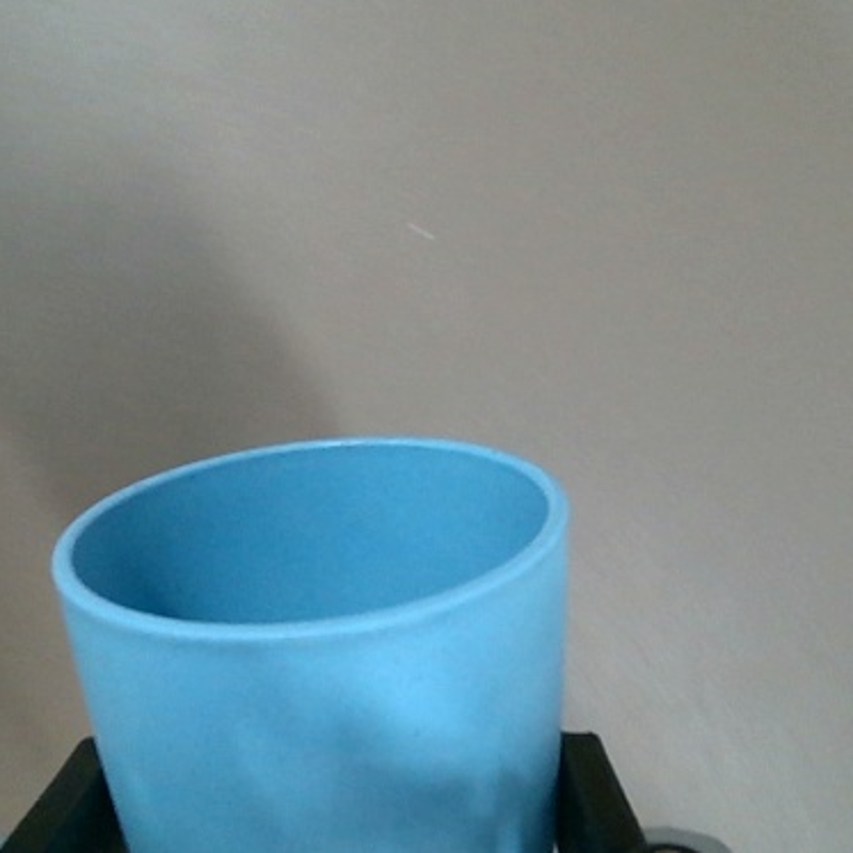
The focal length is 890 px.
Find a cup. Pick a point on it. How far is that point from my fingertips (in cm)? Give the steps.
Where the fingertips would meet: at (343, 767), depth ≈ 16.4 cm
Cup: at (316, 625), depth ≈ 11.2 cm
Forward = object depth - fingertip depth = 11.2 - 16.4 = -5.2 cm
Right of the fingertips ≈ 0.0 cm
Down from the fingertips ≈ -3.7 cm
Total distance = sqrt(forward^2 + right^2 + down^2) = sqrt((-5.2)^2 + 0.0^2 + (-3.7)^2) = 6.4 cm
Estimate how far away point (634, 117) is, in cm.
32.7
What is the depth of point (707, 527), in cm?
32.9
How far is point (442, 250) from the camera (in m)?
0.327
